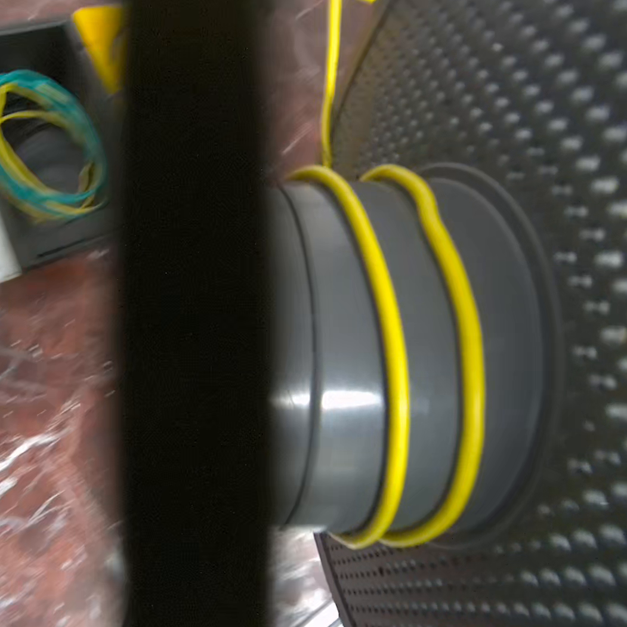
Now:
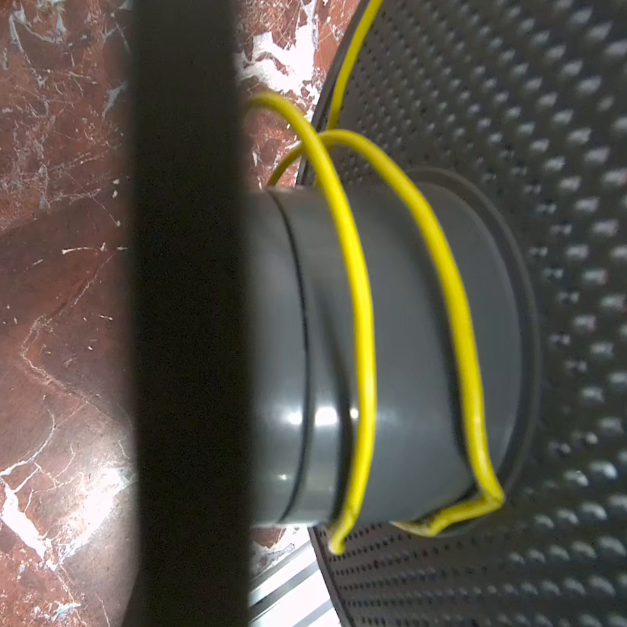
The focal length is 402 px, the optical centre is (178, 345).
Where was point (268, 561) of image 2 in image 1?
[290, 620]
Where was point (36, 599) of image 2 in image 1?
out of view
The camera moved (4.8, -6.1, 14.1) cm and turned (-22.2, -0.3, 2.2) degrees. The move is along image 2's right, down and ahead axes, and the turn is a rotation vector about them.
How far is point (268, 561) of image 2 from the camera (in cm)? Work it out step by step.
Match in image 1: (290, 620)
Lens distortion: small, but non-square pixels can throw off triangulation
Depth by eye ≈ 26.3 cm
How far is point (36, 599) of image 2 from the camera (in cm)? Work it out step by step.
Match in image 1: out of view, so can't triangulate
Depth by eye ≈ 23.6 cm
